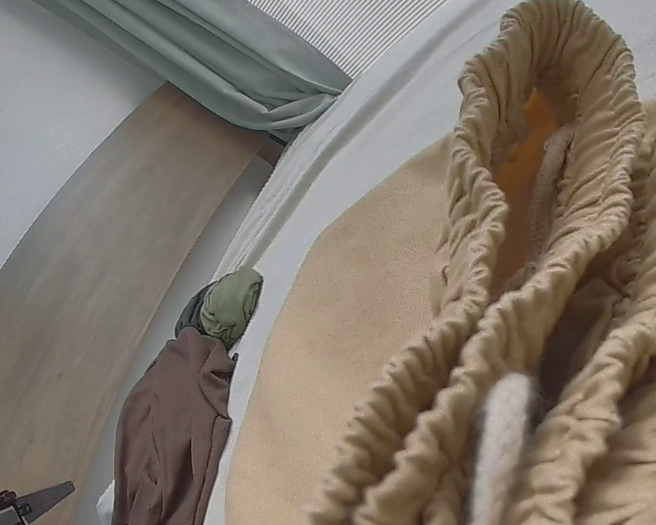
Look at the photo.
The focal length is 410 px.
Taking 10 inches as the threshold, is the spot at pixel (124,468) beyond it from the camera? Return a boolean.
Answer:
True
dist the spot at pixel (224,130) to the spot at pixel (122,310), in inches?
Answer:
Approx. 26 inches.
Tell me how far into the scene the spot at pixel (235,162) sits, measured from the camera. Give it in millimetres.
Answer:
Approx. 1378 millimetres.
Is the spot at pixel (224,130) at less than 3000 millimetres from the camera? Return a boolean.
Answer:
True
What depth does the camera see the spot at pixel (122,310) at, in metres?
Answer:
Approx. 1.03 metres.
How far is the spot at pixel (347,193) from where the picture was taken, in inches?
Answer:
Approx. 17 inches.
